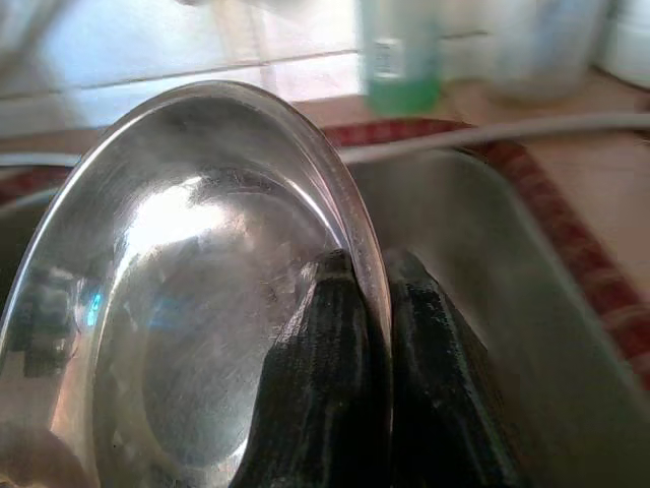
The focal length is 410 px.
Input: Camera distance of point column 520, row 80?
Output: 11.7 inches
Input: Camera distance of point column 597, row 189?
Output: 9.5 inches
Input: Camera distance of point column 226, row 144?
Output: 5.4 inches
Input: Camera distance of point column 160, row 372?
Output: 6.0 inches
